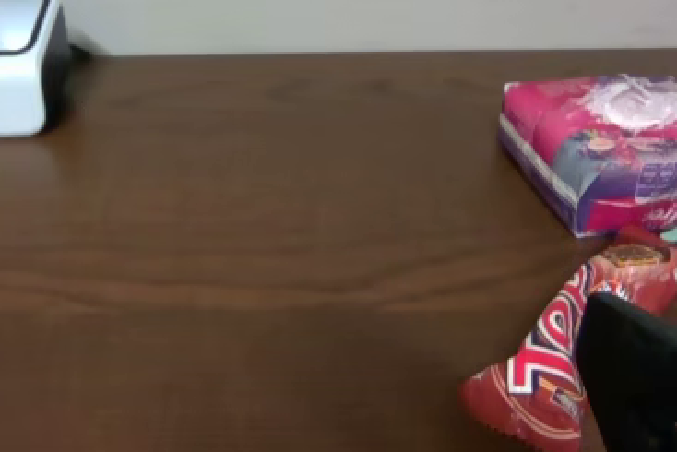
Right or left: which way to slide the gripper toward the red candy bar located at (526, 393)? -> right
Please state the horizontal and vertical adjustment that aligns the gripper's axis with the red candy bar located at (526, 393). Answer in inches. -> right 4.3 inches / down 4.8 inches
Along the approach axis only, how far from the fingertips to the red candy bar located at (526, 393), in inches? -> 4.3 inches
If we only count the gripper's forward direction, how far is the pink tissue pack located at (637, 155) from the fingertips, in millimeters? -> 238 millimeters
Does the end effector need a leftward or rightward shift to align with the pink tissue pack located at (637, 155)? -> right
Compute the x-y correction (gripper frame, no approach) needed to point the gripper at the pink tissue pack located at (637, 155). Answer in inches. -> right 8.5 inches / down 3.0 inches
